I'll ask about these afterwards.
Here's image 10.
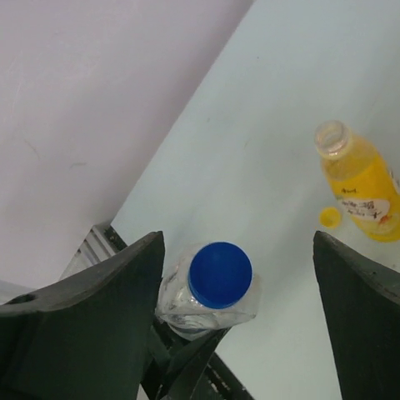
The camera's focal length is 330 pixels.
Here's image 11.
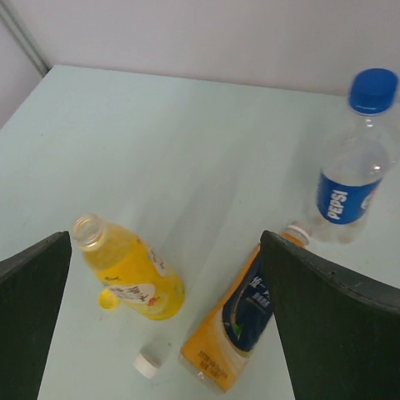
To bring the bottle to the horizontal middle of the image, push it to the right.
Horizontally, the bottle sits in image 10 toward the right.
